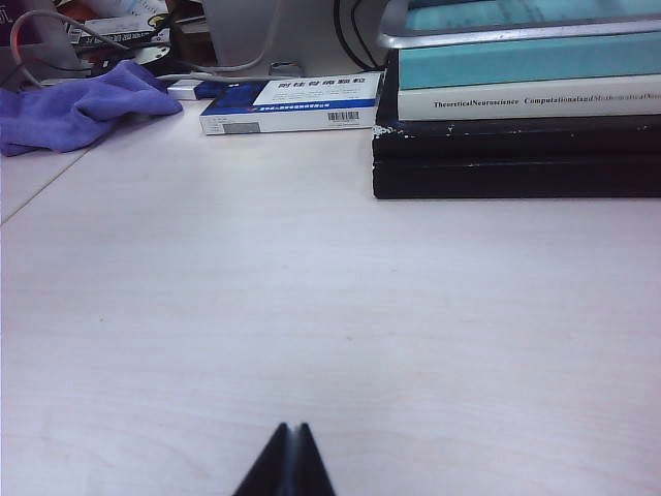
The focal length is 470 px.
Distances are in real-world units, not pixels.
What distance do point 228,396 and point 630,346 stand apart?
20.5 cm

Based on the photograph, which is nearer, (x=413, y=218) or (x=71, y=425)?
(x=71, y=425)

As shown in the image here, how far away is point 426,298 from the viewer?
280 millimetres

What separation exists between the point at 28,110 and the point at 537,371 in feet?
1.989

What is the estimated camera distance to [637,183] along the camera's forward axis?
1.075 ft

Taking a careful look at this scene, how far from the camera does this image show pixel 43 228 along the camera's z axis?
39.3 centimetres

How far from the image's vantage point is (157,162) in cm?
46.6

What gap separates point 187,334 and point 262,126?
274 millimetres

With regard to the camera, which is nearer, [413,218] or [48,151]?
[413,218]

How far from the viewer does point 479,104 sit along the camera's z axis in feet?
1.131

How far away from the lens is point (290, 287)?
0.301 metres

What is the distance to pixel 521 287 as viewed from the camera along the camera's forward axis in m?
0.277

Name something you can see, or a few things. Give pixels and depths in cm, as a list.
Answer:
- flat blue-and-white box (290, 103): 49.0 cm

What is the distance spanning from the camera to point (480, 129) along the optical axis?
1.113 feet

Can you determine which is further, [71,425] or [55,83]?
[55,83]

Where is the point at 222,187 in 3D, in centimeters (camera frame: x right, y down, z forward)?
(-10.0, -5.2, 41.3)

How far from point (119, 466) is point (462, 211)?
26.3 centimetres

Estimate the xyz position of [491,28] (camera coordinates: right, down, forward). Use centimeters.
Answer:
(11.0, -15.5, 33.6)
